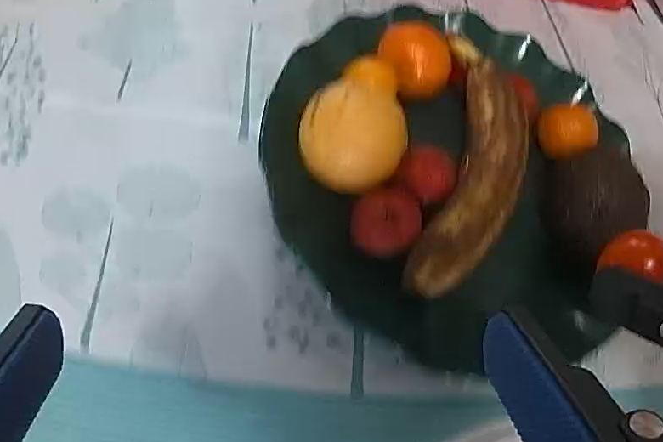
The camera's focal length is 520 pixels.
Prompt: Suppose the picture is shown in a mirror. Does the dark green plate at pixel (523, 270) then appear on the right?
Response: no

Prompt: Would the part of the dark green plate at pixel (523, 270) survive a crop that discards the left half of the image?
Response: yes

